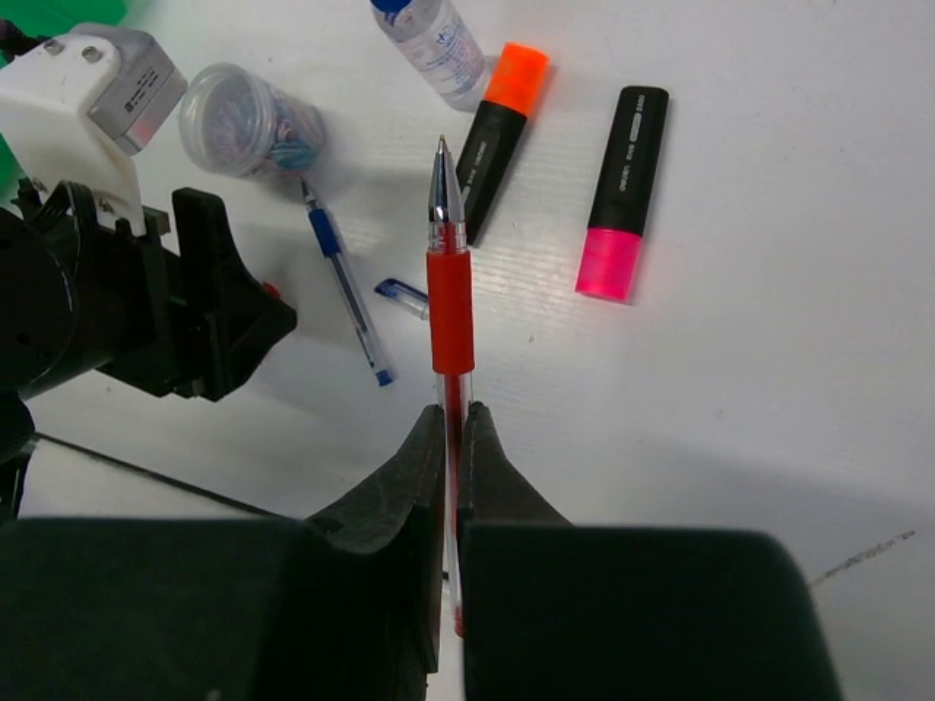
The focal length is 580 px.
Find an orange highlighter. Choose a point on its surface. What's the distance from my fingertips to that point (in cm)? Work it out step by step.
Where the fingertips would meet: at (457, 420), depth ≈ 14.9 cm
Orange highlighter: at (514, 88), depth ≈ 29.2 cm
Ahead = object depth - fingertip depth = 29.2 - 14.9 = 14.3 cm
Right of the fingertips ≈ 2.4 cm
Down from the fingertips ≈ -15.1 cm
Straight-line distance = √(ahead² + right² + down²) = √(14.3² + 2.4² + (-15.1)²) = 20.9 cm
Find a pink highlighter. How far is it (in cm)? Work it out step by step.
Pixel: (634, 145)
Opposite edges: (602, 298), (644, 86)
Span in the image = √((644 - 602)² + (298 - 86)²) = 216 px
Real span ≈ 10.5 cm
Depth = focal length × real span / span in the image = 580 × 10.5 / 216 = 28.2 cm
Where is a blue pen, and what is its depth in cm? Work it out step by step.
Pixel: (329, 241)
Opposite edges: (303, 178), (387, 383)
Span in the image = √((387 - 303)² + (383 - 178)²) = 222 px
Real span ≈ 13.5 cm
Depth = focal length × real span / span in the image = 580 × 13.5 / 222 = 35.3 cm
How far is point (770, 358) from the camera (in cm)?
26.9
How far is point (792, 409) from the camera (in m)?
0.266
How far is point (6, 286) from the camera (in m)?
0.197
